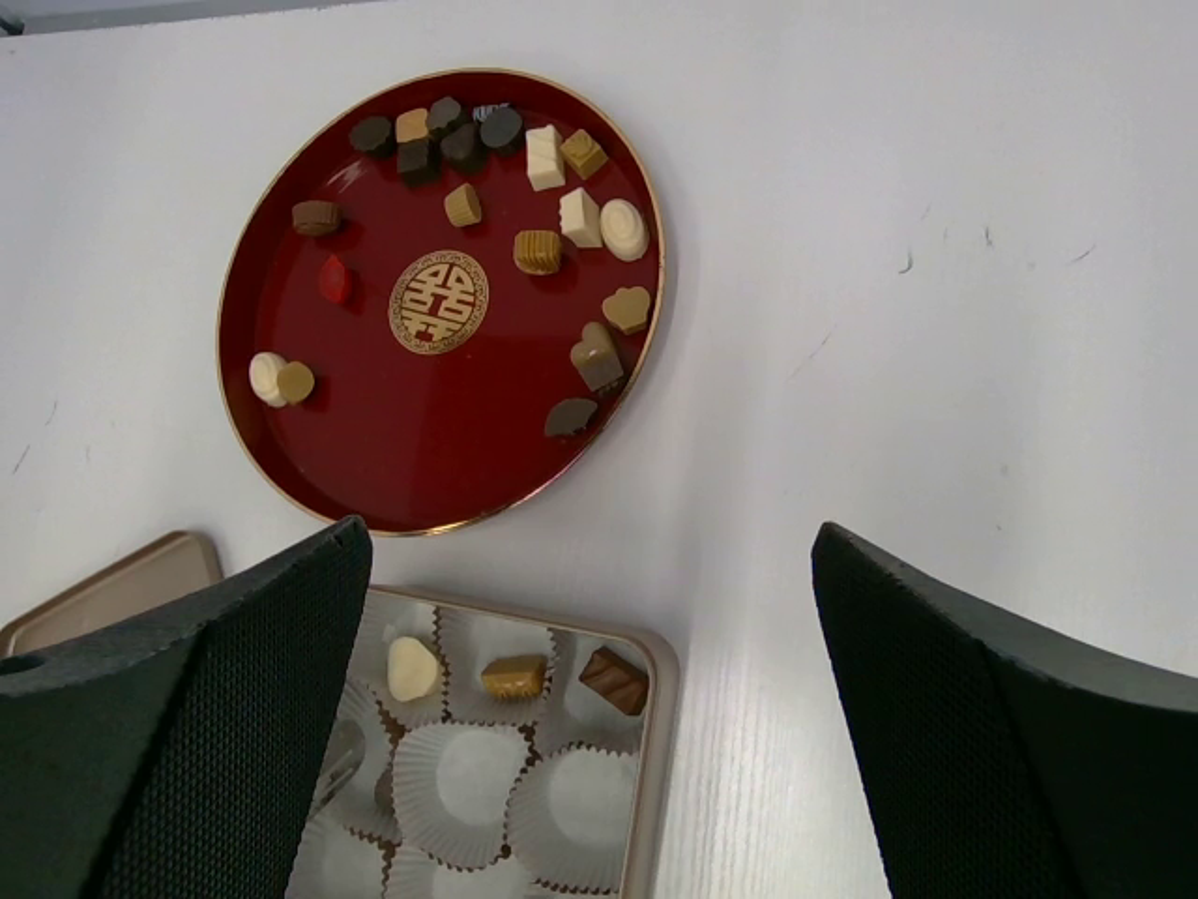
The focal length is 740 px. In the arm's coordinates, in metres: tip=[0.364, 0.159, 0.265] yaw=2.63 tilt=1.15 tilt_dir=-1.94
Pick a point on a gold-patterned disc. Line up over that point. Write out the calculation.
Gold-patterned disc: at (438, 300)
Where the gripper would land: (735, 601)
Error right in the image ≈ -0.178 m
Error up in the image ≈ 0.187 m
Image right, in the arm's axes = (cos(yaw), sin(yaw)) = (cos(2.63), sin(2.63)) = (-0.872, 0.490)
Image up, in the arm's axes = (-sin(yaw), cos(yaw)) = (-0.490, -0.872)
Move = error right * image right + error up * image up = -0.178 * (-0.872, 0.490) + 0.187 * (-0.490, -0.872) = (0.064, -0.250) m
New position = tip + move = (0.364, 0.159) + (0.064, -0.250) = (0.428, -0.091) m
Distance to move = sqrt(0.064^2 + (-0.250)^2) = 0.258 m
Already lined up (within 0.02 m)? 0.258 >= 0.02, so no
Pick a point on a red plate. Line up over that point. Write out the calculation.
Red plate: at (429, 414)
Where the gripper would land: (735, 601)
Error right in the image ≈ -0.180 m
Error up in the image ≈ 0.112 m
Image right, in the arm's axes = (cos(yaw), sin(yaw)) = (cos(2.63), sin(2.63)) = (-0.872, 0.490)
Image up, in the arm's axes = (-sin(yaw), cos(yaw)) = (-0.490, -0.872)
Move = error right * image right + error up * image up = -0.180 * (-0.872, 0.490) + 0.112 * (-0.490, -0.872) = (0.102, -0.186) m
New position = tip + move = (0.364, 0.159) + (0.102, -0.186) = (0.466, -0.027) m
Distance to move = sqrt(0.102^2 + (-0.186)^2) = 0.212 m
Already lined up (within 0.02 m)? 0.212 >= 0.02, so no
